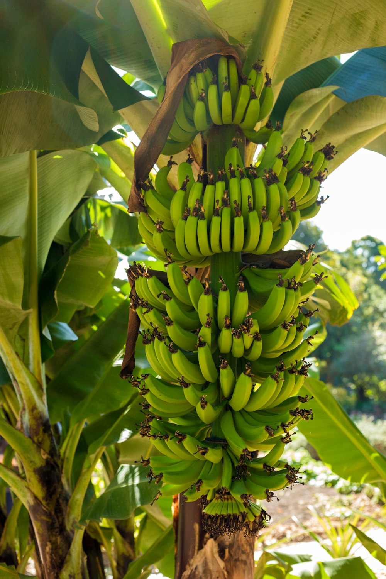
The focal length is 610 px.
### Determine whether the large banana bunch near (225, 324) is narrower than 0.7 metres. Yes or no?
Yes

### need width of the green banana near (214, 102)
0.03 metres

### camera to the large banana bunch near (225, 324) distance pls
1.32 metres

### Longest visible extent of the large banana bunch near (225, 324)?
1.10 metres

### Find the depth of the green banana near (214, 102).
1.49 metres

